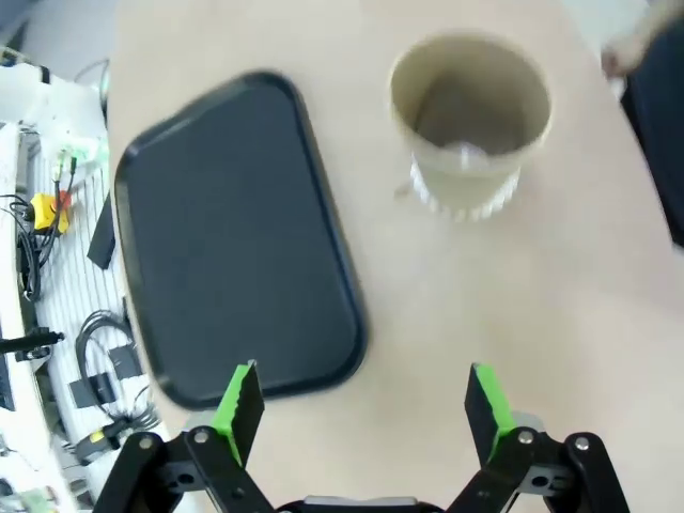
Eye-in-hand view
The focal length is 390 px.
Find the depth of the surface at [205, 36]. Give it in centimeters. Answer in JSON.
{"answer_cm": 40.9}
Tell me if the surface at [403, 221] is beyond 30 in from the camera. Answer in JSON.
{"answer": false}
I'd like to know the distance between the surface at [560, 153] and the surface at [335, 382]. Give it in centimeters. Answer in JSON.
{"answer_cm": 29.4}
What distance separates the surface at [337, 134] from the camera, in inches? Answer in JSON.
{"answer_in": 13.9}
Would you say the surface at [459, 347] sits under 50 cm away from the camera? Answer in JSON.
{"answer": true}
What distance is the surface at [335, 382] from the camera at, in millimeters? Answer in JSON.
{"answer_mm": 340}
